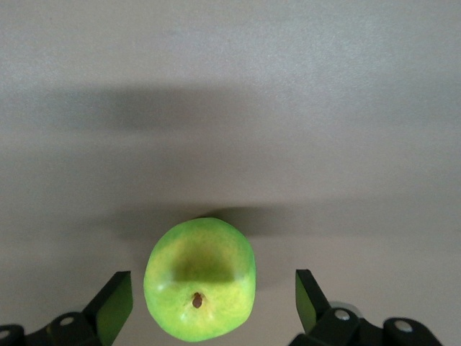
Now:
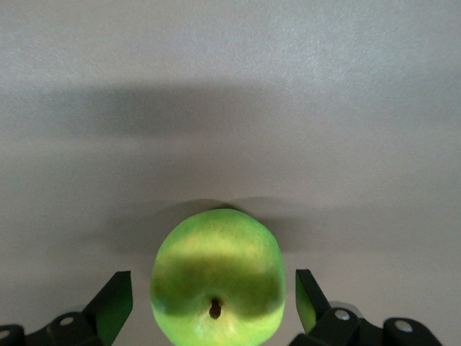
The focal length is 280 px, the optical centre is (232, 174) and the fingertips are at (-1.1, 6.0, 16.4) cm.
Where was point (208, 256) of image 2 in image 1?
[192, 258]
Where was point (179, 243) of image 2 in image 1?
[169, 246]
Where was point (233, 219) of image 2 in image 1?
[213, 227]
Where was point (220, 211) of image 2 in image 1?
[203, 220]
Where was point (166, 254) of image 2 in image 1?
[157, 255]
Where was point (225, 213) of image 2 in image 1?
[206, 222]
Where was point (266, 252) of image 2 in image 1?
[239, 254]
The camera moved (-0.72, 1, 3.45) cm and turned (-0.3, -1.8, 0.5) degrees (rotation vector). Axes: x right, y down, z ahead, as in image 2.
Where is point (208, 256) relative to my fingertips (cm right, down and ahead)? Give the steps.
Same point in image 1: (192, 258)
Lens distortion: small
With the camera's turn undone = (192, 258) rotated by (0.3, 1.8, -0.5) degrees = (202, 256)
Parallax in x = 202 - 208 = -6 px, too small to triangulate
Estimated depth ≈ 13.8 cm
Right of the camera = (x - centre x) · depth / focal length = (208 - 232) · 13.8 / 280 = -1.2 cm
Down from the camera = (y - centre y) · depth / focal length = (256 - 174) · 13.8 / 280 = 4.0 cm
Offset = (right, down, depth) - fingertips = (-1.2, 4.0, 13.8) - (-1.1, 6.0, 16.4) = (-0.1, -2.0, -2.6) cm
Between the fingers? no
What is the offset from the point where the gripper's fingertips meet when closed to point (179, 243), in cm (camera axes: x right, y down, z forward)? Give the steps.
Same point in image 1: (169, 246)
Lens distortion: small
With the camera's turn undone = (169, 246) rotated by (0.3, 1.8, -0.5) degrees = (179, 244)
Parallax in y = 244 - 243 = 1 px, too small to triangulate
Estimated depth ≈ 14.6 cm
Right of the camera = (x - centre x) · depth / focal length = (179 - 232) · 14.6 / 280 = -2.8 cm
Down from the camera = (y - centre y) · depth / focal length = (243 - 174) · 14.6 / 280 = 3.6 cm
Offset = (right, down, depth) - fingertips = (-2.8, 3.6, 14.6) - (-1.1, 6.0, 16.4) = (-1.7, -2.4, -1.8) cm
Between the fingers? no
